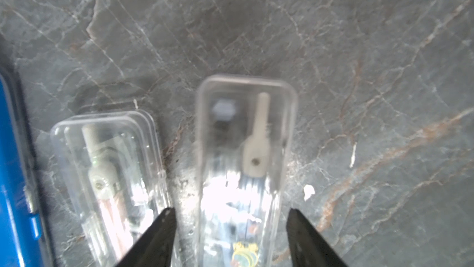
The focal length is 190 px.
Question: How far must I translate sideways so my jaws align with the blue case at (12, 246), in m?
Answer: 0.122 m left

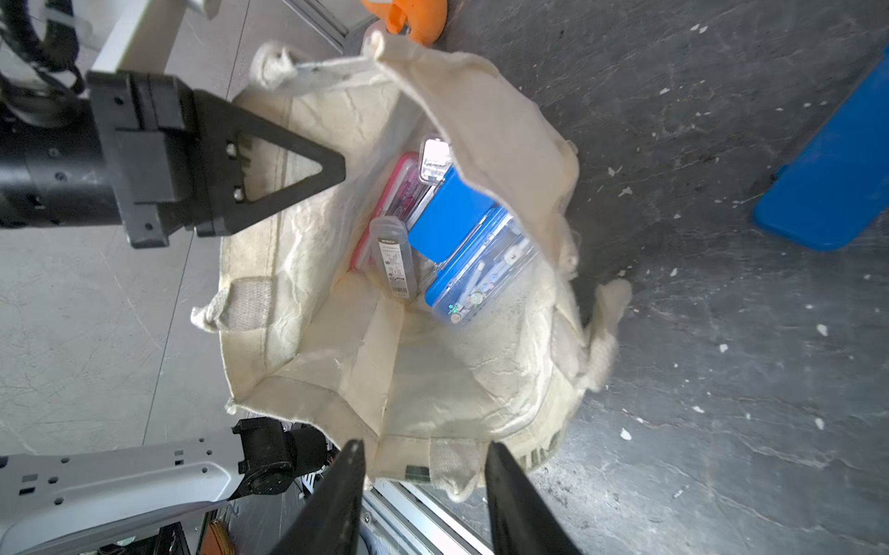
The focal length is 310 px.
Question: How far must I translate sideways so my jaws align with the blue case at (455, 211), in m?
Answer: 0.023 m right

